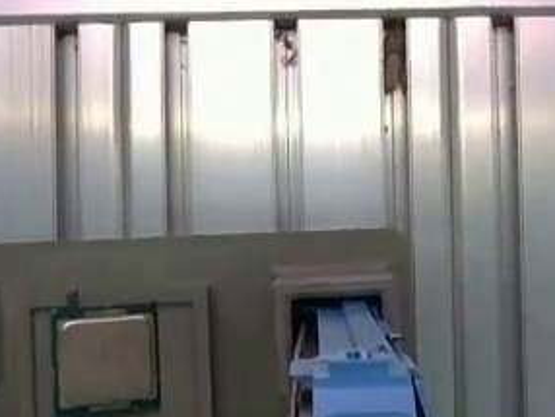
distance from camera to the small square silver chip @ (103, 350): 260 millimeters
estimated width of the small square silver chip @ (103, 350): 32 millimeters
